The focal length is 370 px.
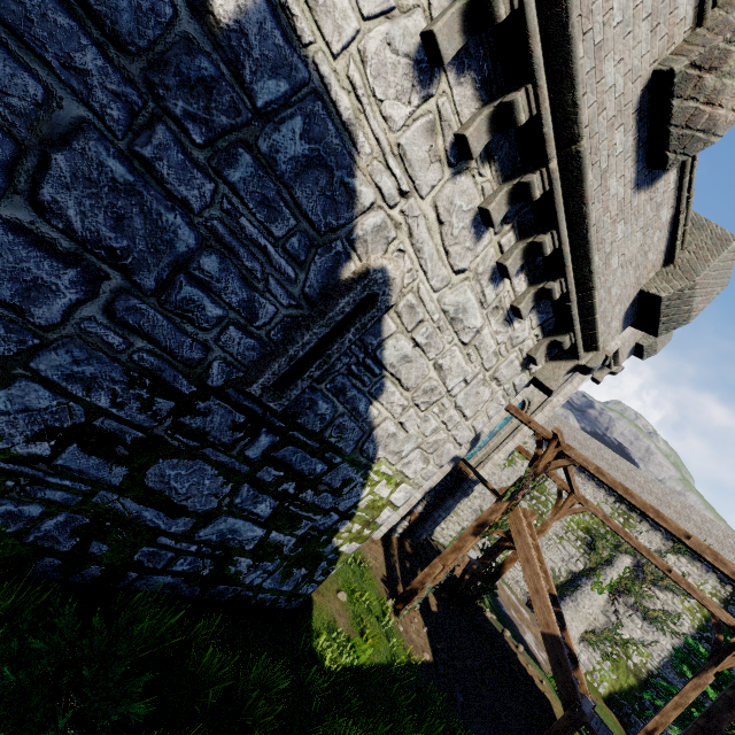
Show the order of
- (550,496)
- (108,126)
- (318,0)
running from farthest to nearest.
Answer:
(550,496) > (318,0) > (108,126)

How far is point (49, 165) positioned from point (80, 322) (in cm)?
127

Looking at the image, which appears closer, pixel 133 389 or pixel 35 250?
pixel 35 250

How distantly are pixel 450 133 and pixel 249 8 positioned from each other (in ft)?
7.59

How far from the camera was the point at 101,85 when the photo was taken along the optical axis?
268 centimetres

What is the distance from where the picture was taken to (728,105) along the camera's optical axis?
485 centimetres

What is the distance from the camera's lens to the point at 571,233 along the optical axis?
18.2ft

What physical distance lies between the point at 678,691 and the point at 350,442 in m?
15.3

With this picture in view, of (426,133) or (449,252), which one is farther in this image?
(449,252)

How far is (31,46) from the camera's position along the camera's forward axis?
2439 millimetres

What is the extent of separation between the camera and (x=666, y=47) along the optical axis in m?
4.52

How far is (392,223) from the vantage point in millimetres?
4418

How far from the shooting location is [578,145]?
457cm

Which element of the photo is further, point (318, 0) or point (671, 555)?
point (671, 555)

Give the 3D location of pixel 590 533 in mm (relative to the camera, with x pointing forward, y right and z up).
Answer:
(33500, 20362, -15127)

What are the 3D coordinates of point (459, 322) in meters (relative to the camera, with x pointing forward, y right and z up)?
(5.90, 1.48, 0.73)

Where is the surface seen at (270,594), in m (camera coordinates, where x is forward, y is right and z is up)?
(7.09, -1.87, -4.38)

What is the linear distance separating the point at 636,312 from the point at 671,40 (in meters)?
4.93

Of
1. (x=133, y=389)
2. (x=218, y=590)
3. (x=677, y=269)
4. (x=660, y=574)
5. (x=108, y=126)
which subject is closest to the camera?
(x=108, y=126)

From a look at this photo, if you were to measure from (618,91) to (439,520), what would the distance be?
16736mm

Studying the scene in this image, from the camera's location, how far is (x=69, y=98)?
2637 mm

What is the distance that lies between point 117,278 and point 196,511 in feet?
11.0

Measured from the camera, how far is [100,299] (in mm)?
3332
